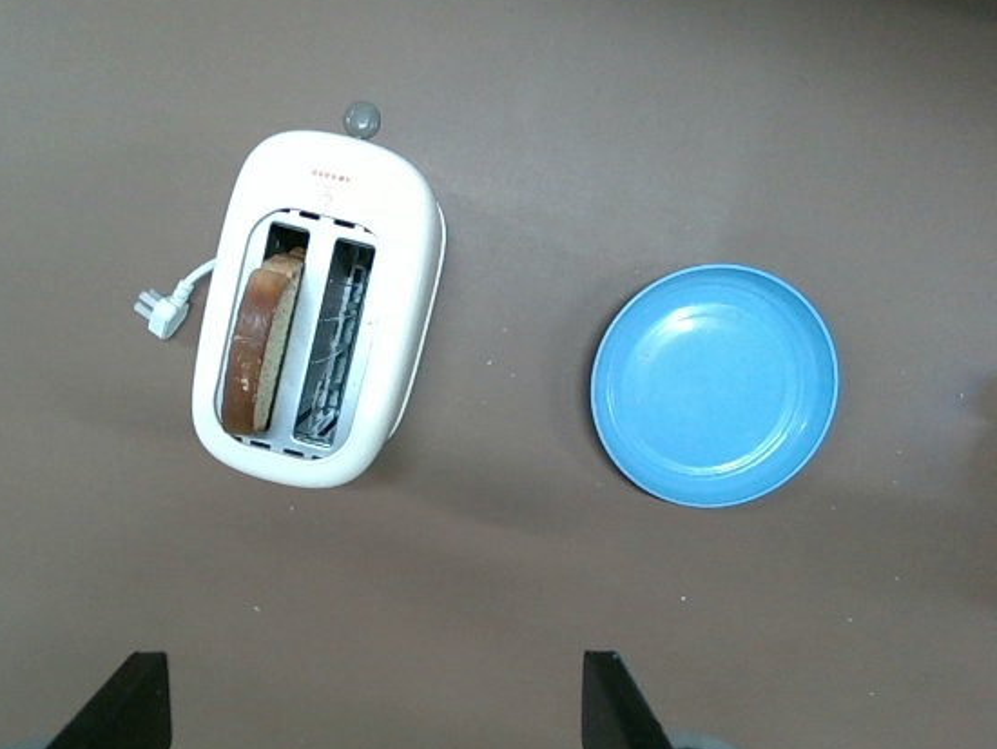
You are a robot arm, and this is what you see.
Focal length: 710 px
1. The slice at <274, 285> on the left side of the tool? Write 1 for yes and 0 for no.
1
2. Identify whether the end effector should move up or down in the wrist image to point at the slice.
up
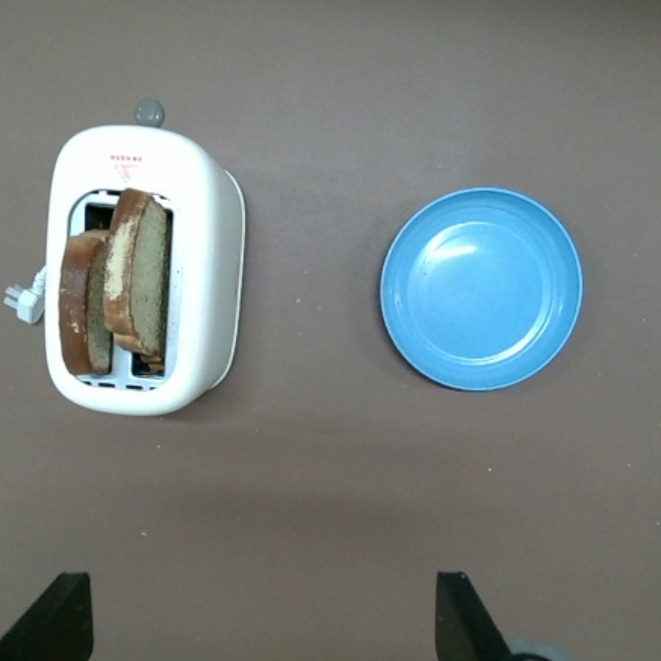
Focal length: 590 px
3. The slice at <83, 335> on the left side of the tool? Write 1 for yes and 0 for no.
1
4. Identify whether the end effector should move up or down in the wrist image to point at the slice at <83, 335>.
up
